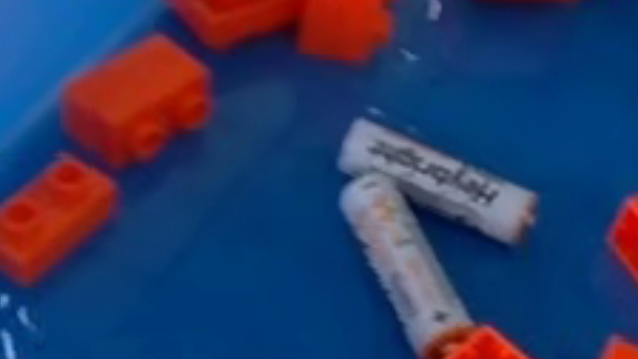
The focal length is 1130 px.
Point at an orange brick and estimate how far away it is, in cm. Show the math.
Location: (55, 215)
Endpoints: (23, 189), (74, 250)
Apparent span = sqrt((74 - 23)^2 + (250 - 189)^2) = 80 px
True span ≈ 1.7 cm
Distance from the camera = focal length * true span / apparent span = 1130 * 1.7 / 80 = 24.0 cm
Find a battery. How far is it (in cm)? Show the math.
Location: (440, 180)
Endpoints: (343, 140), (531, 223)
Apparent span = sqrt((531 - 343)^2 + (223 - 140)^2) = 206 px
True span ≈ 4.6 cm
Distance from the camera = focal length * true span / apparent span = 1130 * 4.6 / 206 = 25.2 cm
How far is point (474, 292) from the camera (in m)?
0.246
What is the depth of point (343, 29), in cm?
27.9
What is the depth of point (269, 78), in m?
0.279
